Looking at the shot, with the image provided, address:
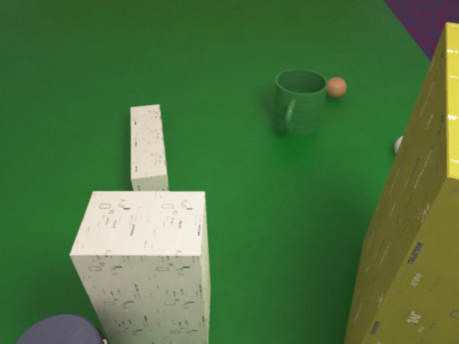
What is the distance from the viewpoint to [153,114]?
661 mm

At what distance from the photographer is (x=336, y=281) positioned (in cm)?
46.5

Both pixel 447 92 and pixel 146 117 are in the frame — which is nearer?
pixel 447 92

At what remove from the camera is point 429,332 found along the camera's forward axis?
10.13 inches

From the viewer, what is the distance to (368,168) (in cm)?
61.5

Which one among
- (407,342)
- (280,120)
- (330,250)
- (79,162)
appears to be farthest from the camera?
(280,120)

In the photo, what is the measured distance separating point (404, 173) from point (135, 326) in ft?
0.920

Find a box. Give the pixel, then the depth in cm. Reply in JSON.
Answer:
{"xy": [146, 265], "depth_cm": 30.4}

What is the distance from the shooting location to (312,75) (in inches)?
27.05

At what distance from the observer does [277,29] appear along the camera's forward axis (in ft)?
3.337

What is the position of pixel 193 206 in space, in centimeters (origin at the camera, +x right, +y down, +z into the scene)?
(-3.0, 3.0, 33.1)

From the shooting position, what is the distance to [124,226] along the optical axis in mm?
315

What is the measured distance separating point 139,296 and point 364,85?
65.6 cm

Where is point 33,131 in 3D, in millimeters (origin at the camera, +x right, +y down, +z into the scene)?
(-346, -72, 686)

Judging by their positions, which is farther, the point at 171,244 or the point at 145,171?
the point at 145,171

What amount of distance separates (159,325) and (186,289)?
2.79 inches

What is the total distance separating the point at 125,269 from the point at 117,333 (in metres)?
0.115

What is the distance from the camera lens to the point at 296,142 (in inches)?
26.14
